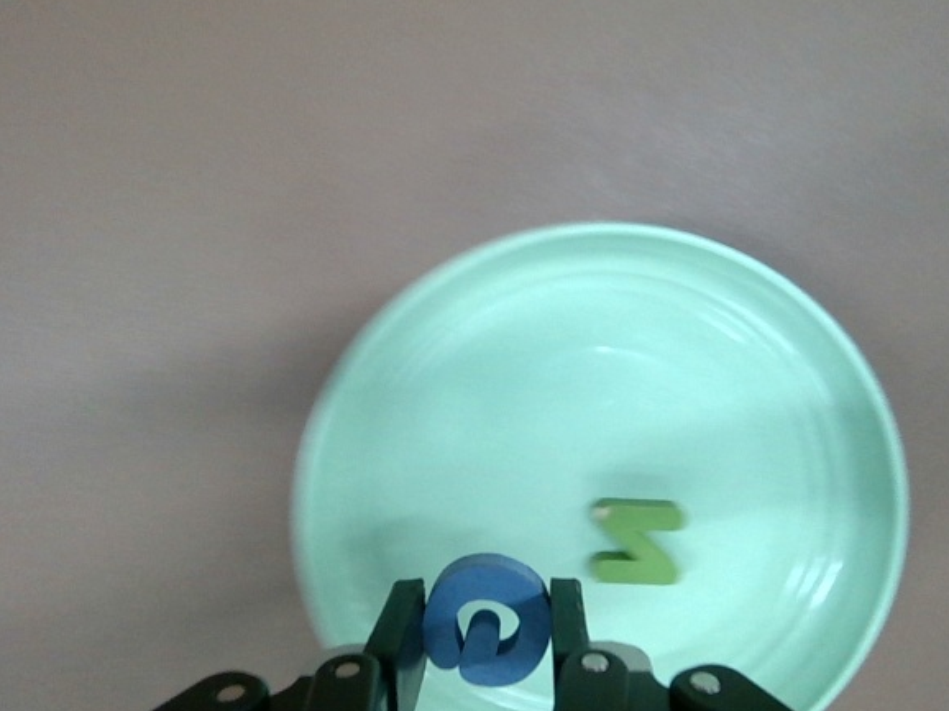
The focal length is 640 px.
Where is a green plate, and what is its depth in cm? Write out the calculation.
Location: (568, 366)
Edges: (315, 409), (904, 498)
Size in the image = √((904 - 315)² + (498 - 409)²) = 596 px
Real size ≈ 19.0 cm
Distance = focal length × real size / size in the image = 640 × 19.0 / 596 = 20.4 cm
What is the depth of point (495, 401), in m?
0.22
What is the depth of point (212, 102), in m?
0.21
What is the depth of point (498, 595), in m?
0.15
